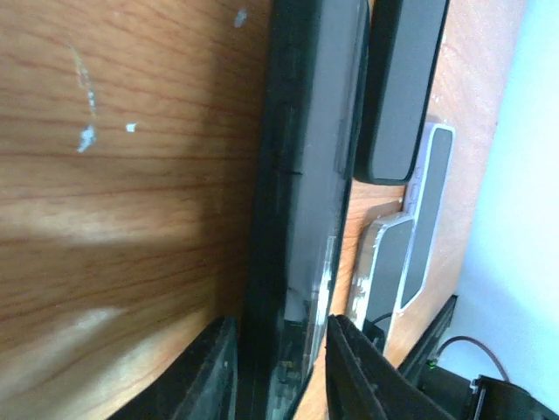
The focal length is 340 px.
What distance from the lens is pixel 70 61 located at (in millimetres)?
63

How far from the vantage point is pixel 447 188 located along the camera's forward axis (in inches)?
15.32

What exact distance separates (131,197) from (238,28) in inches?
2.15

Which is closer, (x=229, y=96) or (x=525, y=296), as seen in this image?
(x=229, y=96)

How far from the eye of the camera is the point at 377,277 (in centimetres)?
20.8

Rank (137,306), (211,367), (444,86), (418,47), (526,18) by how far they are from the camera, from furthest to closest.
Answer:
(526,18), (444,86), (418,47), (137,306), (211,367)

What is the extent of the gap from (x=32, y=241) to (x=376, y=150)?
14.0cm

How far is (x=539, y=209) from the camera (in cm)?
64.0

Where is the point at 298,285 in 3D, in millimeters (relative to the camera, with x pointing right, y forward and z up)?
(6, 95, -21)

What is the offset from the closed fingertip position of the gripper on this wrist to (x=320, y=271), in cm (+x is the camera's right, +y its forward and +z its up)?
(1.1, 0.3, 1.7)

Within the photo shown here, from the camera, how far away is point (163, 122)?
8.2 cm

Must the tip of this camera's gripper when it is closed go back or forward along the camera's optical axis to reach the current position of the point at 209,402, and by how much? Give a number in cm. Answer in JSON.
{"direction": "back", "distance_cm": 2.9}

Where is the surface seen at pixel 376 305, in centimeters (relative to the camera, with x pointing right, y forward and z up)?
(6.4, 21.9, -6.1)

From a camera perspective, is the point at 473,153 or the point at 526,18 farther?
the point at 526,18

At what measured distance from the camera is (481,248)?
696mm

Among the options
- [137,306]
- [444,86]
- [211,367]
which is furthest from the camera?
[444,86]

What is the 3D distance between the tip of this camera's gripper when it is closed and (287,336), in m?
0.002

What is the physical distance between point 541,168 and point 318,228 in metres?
0.731

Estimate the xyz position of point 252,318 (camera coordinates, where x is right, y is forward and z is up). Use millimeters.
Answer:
(-7, 98, -31)

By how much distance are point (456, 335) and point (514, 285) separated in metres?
0.159

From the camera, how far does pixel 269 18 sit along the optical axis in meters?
0.103

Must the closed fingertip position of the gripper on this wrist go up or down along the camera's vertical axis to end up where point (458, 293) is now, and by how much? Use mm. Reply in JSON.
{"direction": "down", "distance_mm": 141}

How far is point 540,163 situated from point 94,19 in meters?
0.781

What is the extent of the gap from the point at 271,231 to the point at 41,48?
2.45 inches

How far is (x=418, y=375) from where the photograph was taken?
0.469 meters

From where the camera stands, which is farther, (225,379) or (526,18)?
(526,18)

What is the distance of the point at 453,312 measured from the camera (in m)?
0.730
